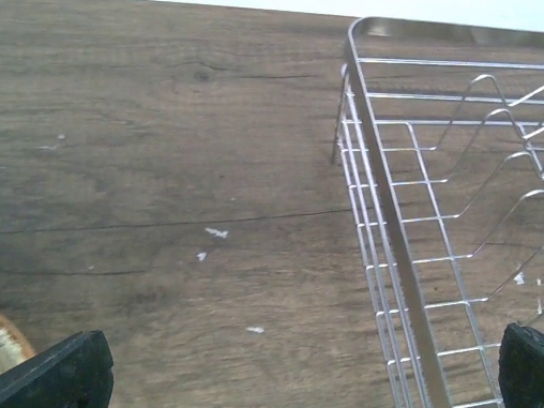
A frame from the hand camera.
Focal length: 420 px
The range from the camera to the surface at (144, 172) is 12.1 inches.
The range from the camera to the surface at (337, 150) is 13.5 inches.
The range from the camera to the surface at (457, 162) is 14.0 inches.
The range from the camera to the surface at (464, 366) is 10.8 inches.
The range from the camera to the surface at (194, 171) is 12.3 inches.
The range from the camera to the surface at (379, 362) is 10.5 inches.
